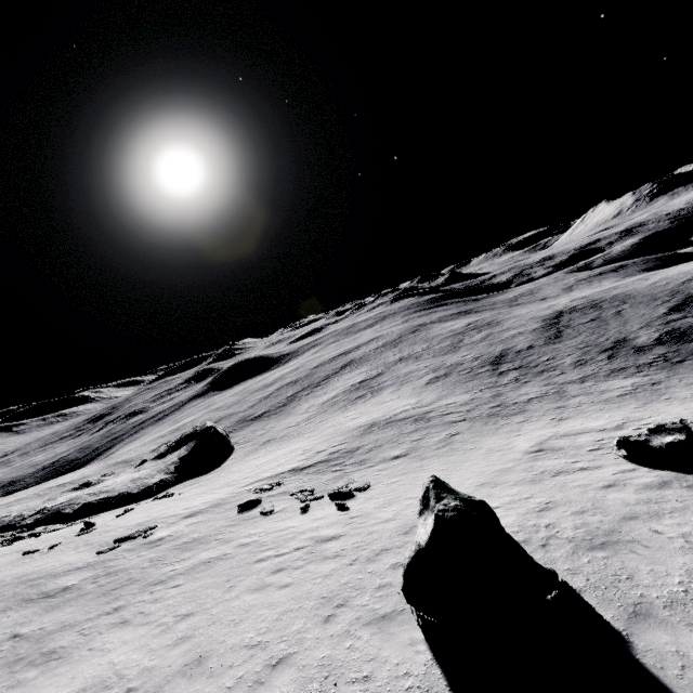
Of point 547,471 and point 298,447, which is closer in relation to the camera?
point 547,471

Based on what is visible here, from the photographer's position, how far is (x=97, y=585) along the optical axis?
13.4 meters

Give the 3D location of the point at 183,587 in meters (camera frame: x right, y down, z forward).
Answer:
(-5.40, 7.99, 11.48)

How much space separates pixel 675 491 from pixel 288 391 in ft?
239

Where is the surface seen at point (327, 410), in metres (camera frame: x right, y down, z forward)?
(-2.78, 9.44, 50.75)

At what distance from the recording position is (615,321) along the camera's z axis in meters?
41.2

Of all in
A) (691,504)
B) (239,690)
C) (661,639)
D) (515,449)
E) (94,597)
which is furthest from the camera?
(515,449)

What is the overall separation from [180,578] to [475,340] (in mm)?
51404

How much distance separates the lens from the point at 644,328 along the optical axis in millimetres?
36125

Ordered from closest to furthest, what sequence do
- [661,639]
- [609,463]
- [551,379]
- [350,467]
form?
[661,639] → [609,463] → [350,467] → [551,379]

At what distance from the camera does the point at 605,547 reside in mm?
8680

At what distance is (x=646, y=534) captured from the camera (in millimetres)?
8906

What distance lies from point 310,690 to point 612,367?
33951mm

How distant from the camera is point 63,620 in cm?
1126

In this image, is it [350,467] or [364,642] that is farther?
[350,467]

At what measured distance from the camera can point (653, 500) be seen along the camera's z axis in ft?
34.7

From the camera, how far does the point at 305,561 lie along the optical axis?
11.2 metres

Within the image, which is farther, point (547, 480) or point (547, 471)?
point (547, 471)

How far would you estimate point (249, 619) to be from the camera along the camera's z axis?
8.91m

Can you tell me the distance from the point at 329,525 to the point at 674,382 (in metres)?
26.1

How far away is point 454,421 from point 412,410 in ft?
21.7

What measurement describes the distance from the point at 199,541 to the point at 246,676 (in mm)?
9531

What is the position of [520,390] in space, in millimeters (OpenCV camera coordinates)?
(15431, 3894, 30766)
